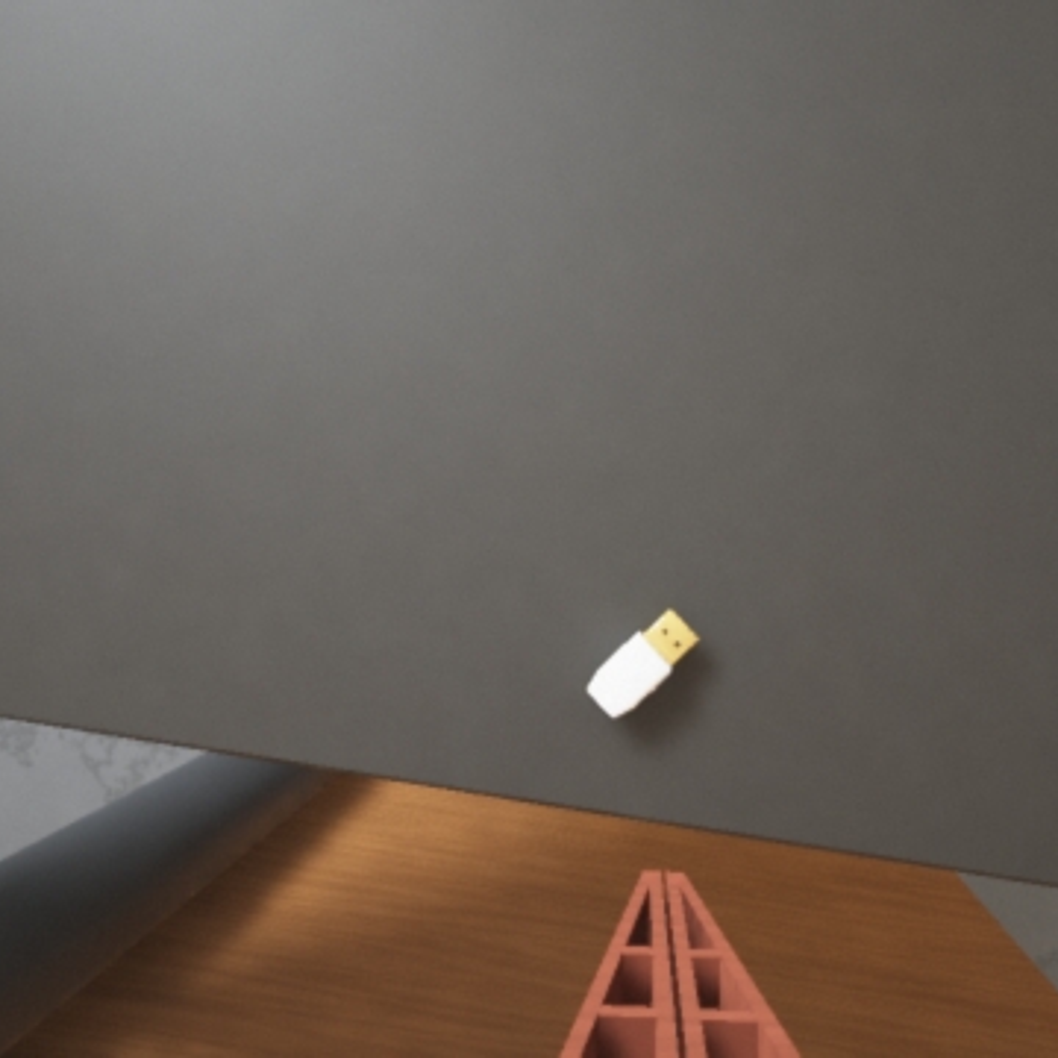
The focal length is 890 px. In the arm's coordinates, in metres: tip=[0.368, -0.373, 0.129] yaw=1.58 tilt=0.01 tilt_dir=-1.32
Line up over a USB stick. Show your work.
USB stick: pixel (642, 665)
Spot straight below the gripper: (655, 686)
Offset right in the picture ≈ -0.004 m
Offset up in the picture ≈ 0.008 m
Picture right, in the arm's axes = (cos(yaw), sin(yaw)) = (cos(1.58), sin(1.58)) = (-0.009, 1.000)
Picture up, in the arm's axes = (-sin(yaw), cos(yaw)) = (-1.000, -0.009)
Move = offset right × picture right + offset up × picture up = -0.004 × (-0.009, 1.000) + 0.008 × (-1.000, -0.009) = (-0.008, -0.004) m
Goal = tip + move = (0.368, -0.373) + (-0.008, -0.004) = (0.360, -0.377) m
Distance to move = √((-0.008)² + (-0.004)²) = 0.009 m
Lined up before the move (within 0.02 m)? 0.009 < 0.02, so yes
